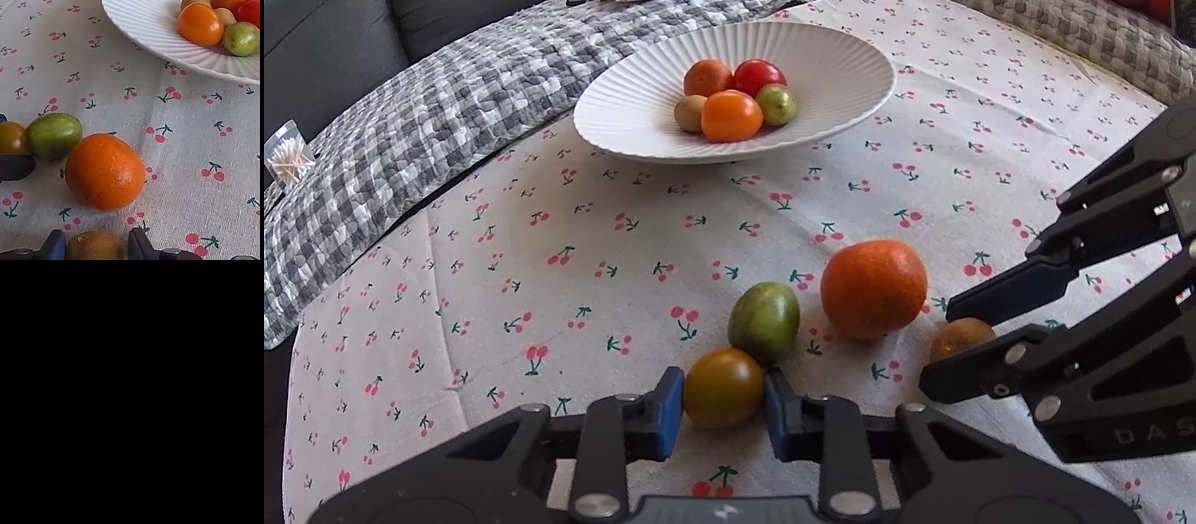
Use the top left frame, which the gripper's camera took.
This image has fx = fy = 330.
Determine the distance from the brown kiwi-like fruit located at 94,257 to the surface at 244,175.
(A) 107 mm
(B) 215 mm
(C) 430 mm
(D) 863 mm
A
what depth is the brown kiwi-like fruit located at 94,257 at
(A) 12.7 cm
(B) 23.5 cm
A
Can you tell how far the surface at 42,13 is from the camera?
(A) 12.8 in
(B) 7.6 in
A
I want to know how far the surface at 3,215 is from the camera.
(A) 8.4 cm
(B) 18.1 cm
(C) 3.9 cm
B
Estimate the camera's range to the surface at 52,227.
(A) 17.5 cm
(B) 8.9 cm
A
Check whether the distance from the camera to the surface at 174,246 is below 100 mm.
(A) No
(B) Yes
A
